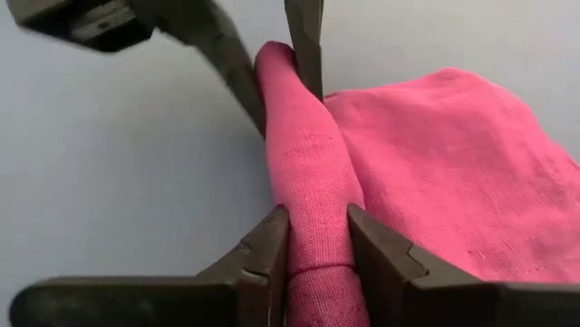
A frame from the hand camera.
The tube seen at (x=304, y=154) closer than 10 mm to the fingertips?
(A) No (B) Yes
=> (A)
